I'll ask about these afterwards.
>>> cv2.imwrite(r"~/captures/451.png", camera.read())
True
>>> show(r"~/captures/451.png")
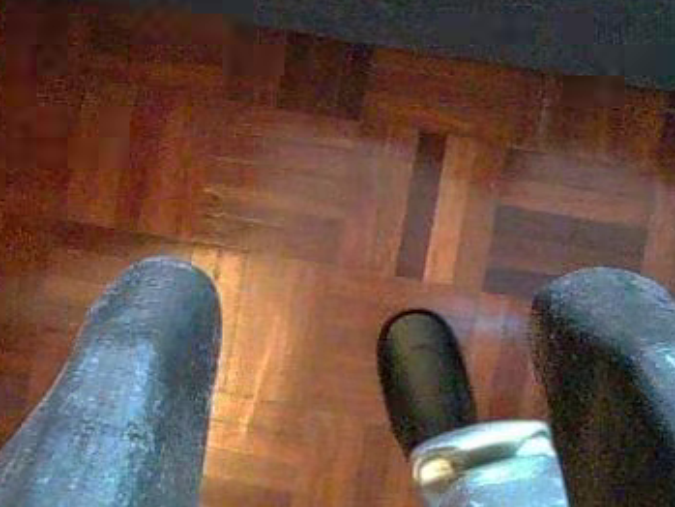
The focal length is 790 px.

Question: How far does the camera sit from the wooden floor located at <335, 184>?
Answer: approx. 703mm

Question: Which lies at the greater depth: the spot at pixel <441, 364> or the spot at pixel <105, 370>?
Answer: the spot at pixel <441, 364>

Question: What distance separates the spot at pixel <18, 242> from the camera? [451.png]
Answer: approx. 731mm

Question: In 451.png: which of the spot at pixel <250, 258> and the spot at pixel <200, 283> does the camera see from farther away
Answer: the spot at pixel <250, 258>

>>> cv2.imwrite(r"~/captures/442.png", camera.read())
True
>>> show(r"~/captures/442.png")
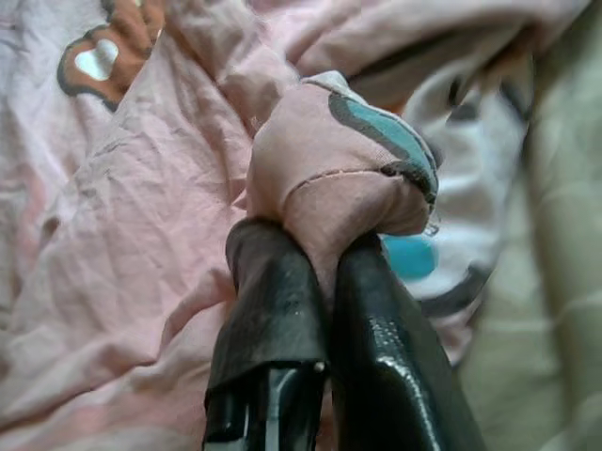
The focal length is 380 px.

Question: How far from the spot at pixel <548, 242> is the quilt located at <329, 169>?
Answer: approx. 166mm

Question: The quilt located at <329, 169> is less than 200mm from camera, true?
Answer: yes

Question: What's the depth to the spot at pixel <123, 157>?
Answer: approx. 214mm

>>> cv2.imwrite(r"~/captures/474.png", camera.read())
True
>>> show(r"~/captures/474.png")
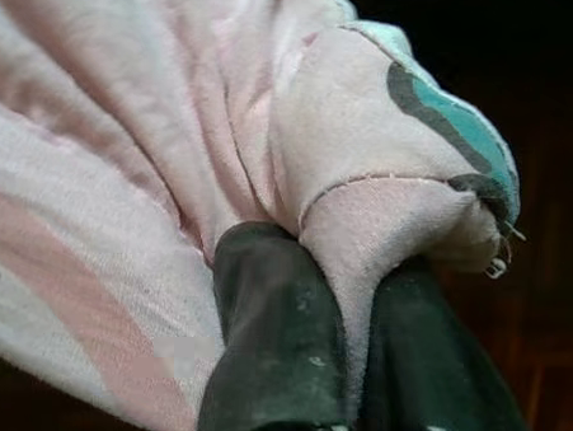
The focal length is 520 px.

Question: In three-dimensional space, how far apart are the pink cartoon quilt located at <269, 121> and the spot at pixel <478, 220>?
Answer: approx. 49mm

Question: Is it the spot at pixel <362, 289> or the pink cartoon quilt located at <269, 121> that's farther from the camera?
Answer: the pink cartoon quilt located at <269, 121>

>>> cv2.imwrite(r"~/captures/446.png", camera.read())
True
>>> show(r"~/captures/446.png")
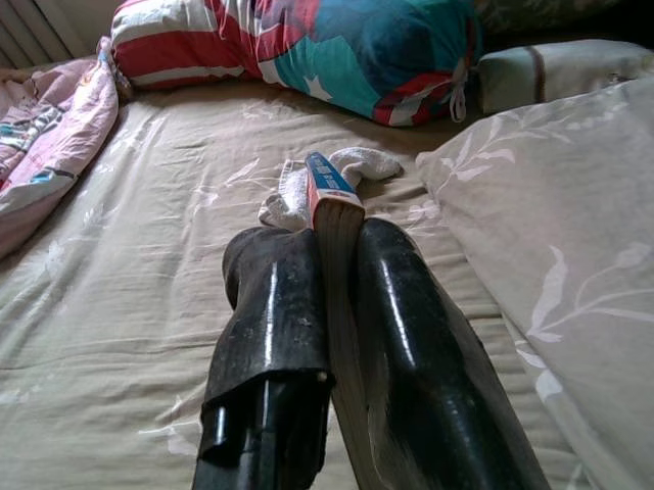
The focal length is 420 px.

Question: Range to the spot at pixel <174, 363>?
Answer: approx. 458mm

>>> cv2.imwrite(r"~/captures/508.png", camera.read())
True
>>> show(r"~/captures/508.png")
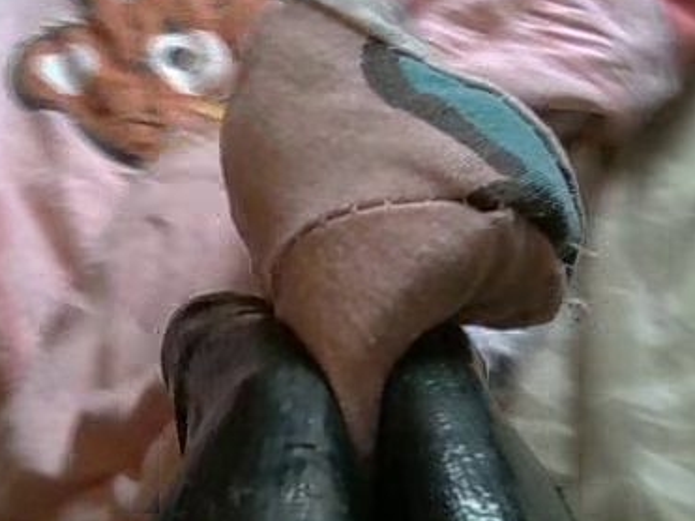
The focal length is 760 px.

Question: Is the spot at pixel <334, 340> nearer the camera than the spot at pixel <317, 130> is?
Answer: yes

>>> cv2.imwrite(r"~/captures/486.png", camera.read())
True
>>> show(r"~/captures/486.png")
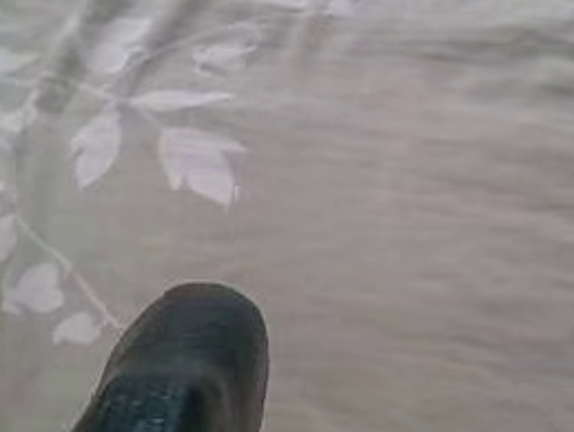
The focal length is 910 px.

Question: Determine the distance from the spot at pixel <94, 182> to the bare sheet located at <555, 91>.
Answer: approx. 196mm

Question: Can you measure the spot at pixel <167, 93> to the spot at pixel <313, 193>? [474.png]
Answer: approx. 49mm

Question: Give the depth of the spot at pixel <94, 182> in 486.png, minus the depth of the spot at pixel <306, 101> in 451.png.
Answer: -331mm

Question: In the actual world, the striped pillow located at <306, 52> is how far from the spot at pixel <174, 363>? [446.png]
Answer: approx. 531mm

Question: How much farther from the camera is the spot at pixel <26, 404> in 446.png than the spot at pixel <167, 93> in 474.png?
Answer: 347mm

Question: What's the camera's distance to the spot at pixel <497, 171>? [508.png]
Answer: approx. 73mm

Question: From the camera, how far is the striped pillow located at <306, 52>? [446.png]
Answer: approx. 691mm

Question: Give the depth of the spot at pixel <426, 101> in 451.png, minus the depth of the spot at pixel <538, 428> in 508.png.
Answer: 366mm

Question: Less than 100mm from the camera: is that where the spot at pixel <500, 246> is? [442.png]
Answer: no

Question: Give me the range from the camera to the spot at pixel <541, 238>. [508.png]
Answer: approx. 74mm

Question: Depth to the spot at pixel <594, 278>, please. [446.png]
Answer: approx. 318mm

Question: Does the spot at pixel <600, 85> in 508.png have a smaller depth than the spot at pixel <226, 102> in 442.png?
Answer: no

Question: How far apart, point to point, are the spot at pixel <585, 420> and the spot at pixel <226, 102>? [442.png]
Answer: approx. 220mm

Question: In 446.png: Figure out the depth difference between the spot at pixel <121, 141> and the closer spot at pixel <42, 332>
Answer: approx. 334mm

